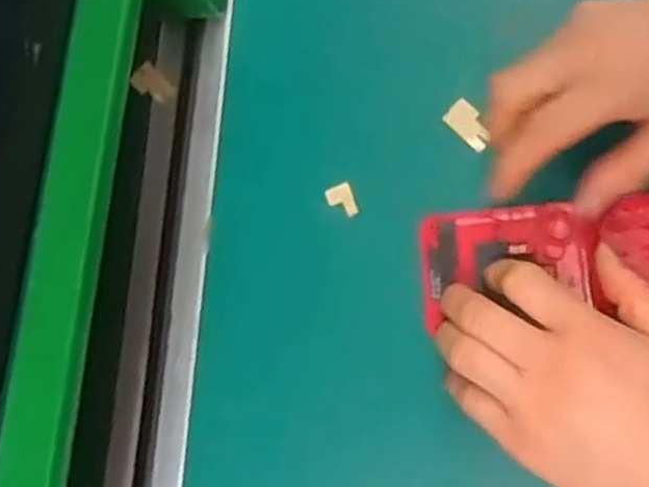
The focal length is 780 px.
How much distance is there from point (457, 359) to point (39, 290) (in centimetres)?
17.6

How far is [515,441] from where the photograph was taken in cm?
31.9

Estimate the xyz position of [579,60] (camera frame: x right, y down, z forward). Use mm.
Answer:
(109, -78, 320)

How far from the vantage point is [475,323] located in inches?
12.96

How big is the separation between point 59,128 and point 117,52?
40mm

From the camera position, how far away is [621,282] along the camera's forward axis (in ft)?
1.086

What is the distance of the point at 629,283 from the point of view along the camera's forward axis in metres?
0.329

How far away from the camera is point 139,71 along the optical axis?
0.445 meters

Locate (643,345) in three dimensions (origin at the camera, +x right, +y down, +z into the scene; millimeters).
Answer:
(133, 42, 314)

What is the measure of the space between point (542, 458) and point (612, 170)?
128 mm

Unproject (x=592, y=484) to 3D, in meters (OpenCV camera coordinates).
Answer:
(0.107, 0.095, 0.306)

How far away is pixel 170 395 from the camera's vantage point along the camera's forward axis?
403 millimetres

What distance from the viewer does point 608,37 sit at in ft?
1.034

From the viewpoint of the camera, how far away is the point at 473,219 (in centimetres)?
37.9

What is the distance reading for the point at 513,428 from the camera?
31.9 centimetres
